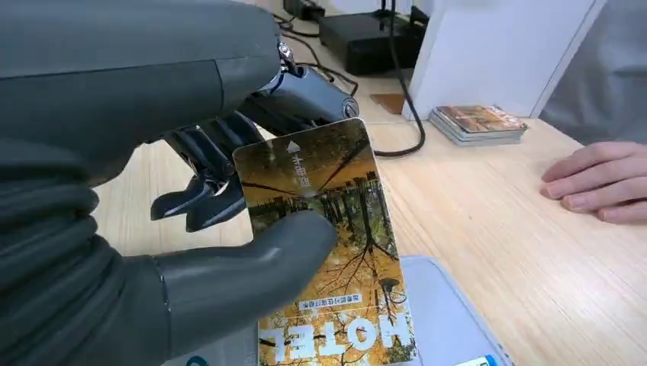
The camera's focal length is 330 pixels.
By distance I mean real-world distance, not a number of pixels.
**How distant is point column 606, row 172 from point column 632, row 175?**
15 mm

